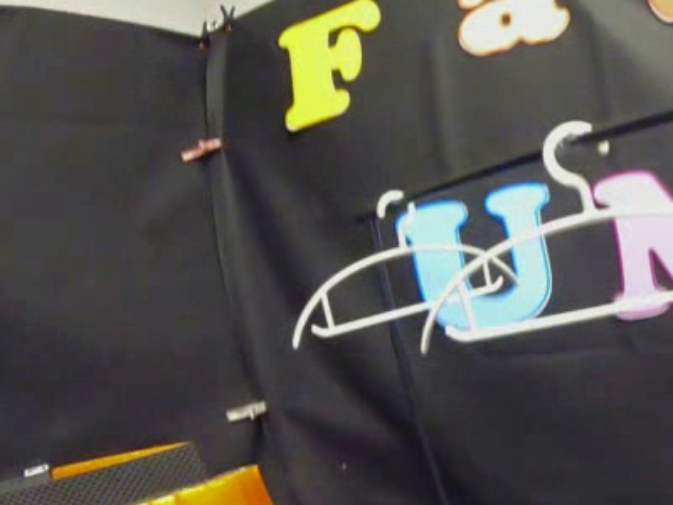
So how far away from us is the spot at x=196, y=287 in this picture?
Estimated at 1.342m.
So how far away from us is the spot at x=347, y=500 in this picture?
Estimated at 1.315m.
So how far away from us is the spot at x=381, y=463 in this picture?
Estimated at 1.271m.
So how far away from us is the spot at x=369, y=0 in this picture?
Estimated at 1.250m.
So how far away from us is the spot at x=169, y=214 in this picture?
Estimated at 1.325m.
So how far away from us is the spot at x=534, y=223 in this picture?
Estimated at 1.037m.
